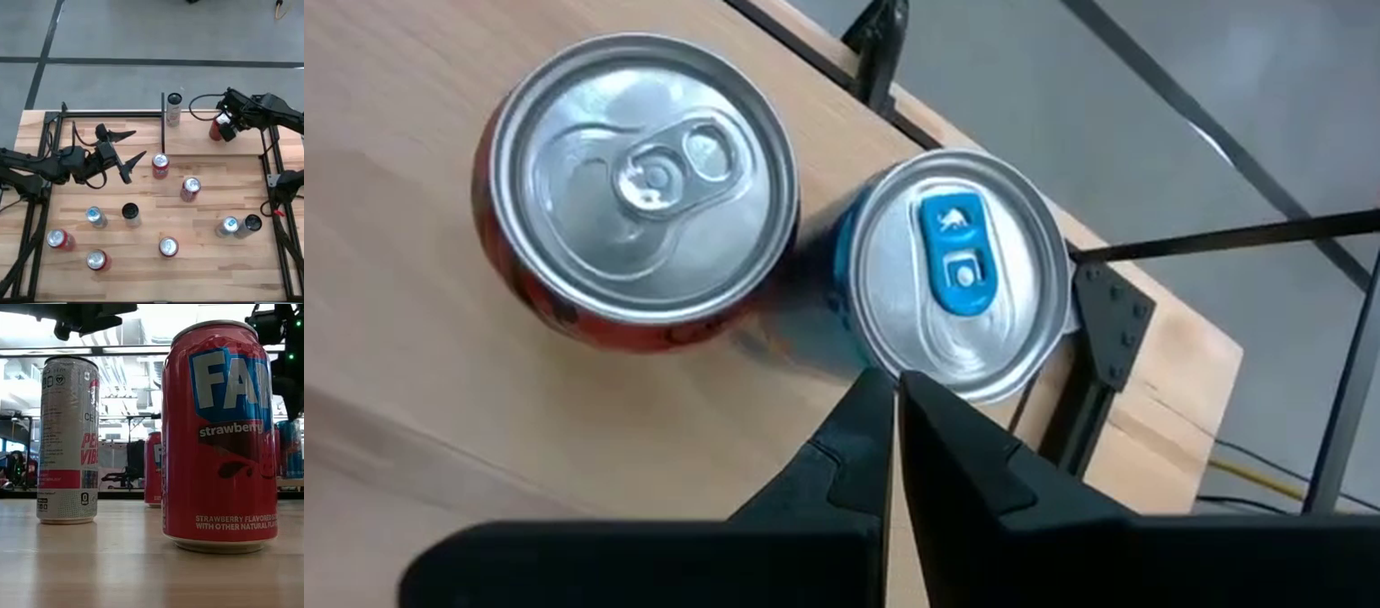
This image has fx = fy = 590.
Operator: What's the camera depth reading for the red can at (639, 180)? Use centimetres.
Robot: 10.7 cm
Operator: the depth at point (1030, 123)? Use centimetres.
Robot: 135.0 cm
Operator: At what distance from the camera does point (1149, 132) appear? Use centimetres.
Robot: 149.1 cm
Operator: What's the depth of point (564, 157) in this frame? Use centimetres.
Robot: 10.4 cm
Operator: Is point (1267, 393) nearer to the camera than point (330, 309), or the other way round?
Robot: Point (330, 309)
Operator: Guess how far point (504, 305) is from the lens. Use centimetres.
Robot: 20.7 cm
